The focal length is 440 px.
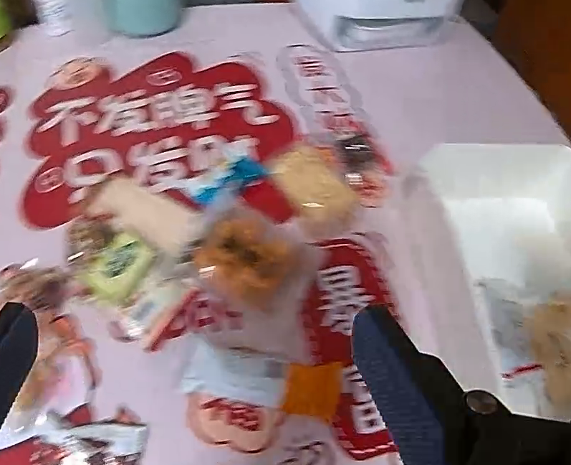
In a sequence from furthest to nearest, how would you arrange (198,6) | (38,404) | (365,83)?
(198,6) → (365,83) → (38,404)

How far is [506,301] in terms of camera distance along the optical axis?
15.05 inches

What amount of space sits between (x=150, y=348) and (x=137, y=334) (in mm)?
17

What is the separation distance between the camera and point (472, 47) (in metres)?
0.71

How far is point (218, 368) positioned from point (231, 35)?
0.49 metres

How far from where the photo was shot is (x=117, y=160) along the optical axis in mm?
452

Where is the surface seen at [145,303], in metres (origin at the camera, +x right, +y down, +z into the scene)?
(-0.115, 0.061, 0.356)

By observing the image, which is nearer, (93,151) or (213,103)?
(93,151)

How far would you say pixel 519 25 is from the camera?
1.88 m

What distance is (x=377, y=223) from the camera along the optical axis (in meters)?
0.46

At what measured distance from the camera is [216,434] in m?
0.32

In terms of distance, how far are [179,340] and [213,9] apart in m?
0.54

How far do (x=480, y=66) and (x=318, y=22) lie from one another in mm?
305

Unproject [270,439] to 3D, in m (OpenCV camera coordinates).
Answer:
(-0.005, 0.165, 0.327)

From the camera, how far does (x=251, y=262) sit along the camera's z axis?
0.37m

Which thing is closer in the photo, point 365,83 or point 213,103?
point 213,103

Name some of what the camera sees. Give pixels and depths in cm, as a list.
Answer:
- white printed packet [505,318]: 36.2 cm
- small green packet [114,268]: 34.8 cm
- crinkled red-and-silver wrapper [89,451]: 28.9 cm
- white jar [54,3]: 51.6 cm

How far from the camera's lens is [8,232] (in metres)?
0.38
